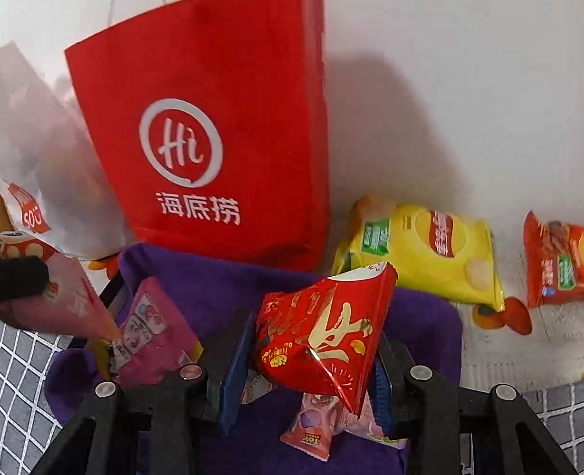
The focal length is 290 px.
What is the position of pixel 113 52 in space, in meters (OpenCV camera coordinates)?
(-0.146, -0.149, 0.168)

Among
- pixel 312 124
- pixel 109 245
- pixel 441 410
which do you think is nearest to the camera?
pixel 441 410

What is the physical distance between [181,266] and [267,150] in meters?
0.166

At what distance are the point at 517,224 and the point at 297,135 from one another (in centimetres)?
35.0

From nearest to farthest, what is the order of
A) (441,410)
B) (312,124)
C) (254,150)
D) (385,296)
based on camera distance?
(441,410), (385,296), (312,124), (254,150)

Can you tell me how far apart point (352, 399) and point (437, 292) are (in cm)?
22.3

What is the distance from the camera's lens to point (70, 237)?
0.304m

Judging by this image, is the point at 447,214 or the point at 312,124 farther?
the point at 447,214

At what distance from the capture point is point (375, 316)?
0.089 m

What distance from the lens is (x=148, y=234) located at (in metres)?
0.317

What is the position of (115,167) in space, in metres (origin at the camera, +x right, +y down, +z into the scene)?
(-0.183, -0.072, 0.258)

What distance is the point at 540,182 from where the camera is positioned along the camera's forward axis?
28.2 centimetres

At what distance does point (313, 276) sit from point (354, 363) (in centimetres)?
19.0

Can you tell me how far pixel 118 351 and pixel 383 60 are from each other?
1.163 feet

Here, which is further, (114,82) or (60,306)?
(114,82)

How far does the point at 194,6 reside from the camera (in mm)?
138

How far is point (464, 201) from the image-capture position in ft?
1.097

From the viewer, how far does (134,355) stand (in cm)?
16.8

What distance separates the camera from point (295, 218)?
0.798 feet

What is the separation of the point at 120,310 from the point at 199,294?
0.314 feet

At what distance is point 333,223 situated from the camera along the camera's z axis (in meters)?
0.372

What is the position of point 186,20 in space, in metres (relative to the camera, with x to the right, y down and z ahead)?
(-0.072, -0.143, 0.146)

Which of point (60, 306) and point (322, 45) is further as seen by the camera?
point (322, 45)
